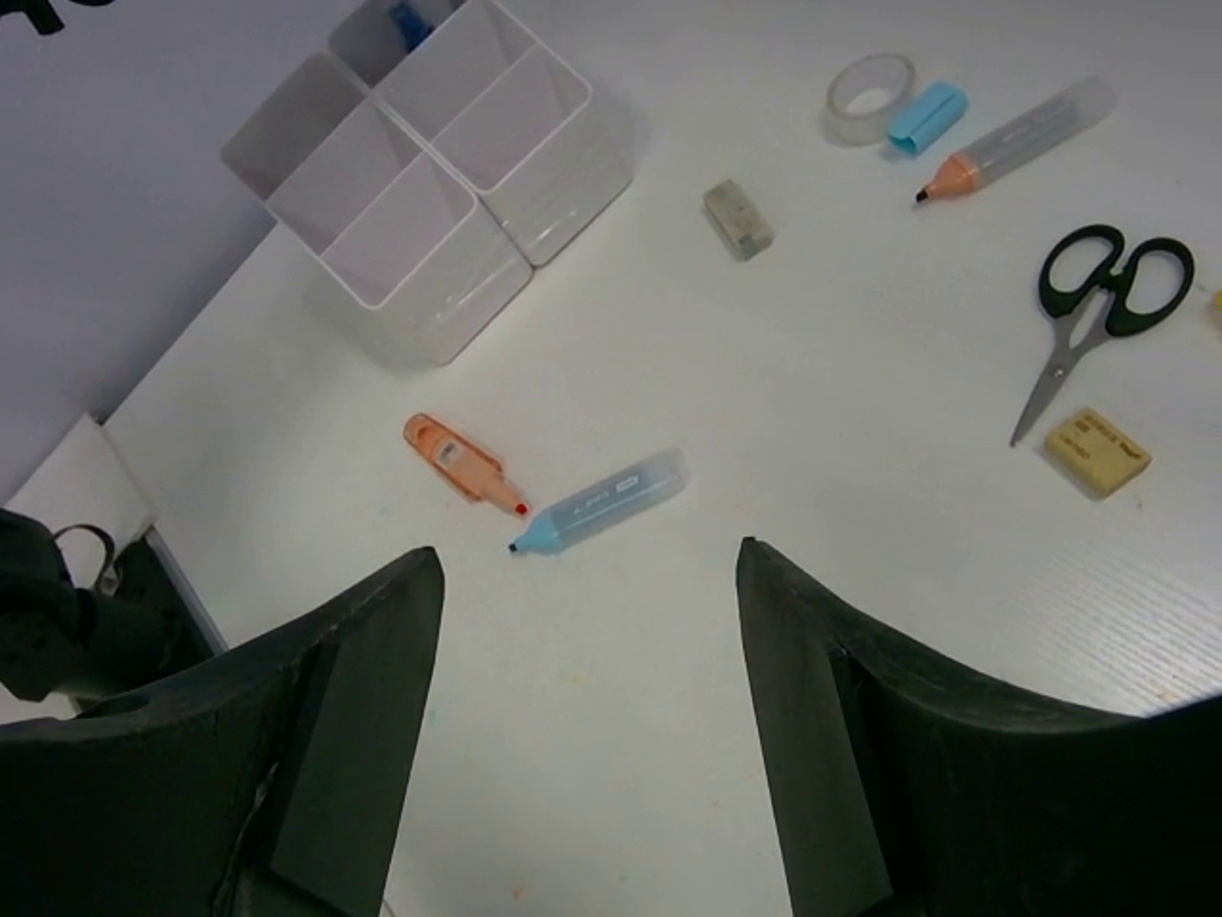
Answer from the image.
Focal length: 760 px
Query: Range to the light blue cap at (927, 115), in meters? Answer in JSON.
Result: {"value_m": 0.403}
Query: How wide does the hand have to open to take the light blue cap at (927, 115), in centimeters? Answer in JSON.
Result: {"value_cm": 2.5}
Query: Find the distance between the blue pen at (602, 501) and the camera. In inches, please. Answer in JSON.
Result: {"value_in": 15.4}
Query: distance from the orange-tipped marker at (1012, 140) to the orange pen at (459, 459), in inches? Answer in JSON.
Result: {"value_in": 13.5}
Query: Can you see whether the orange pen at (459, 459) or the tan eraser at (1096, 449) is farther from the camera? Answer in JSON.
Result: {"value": "orange pen"}
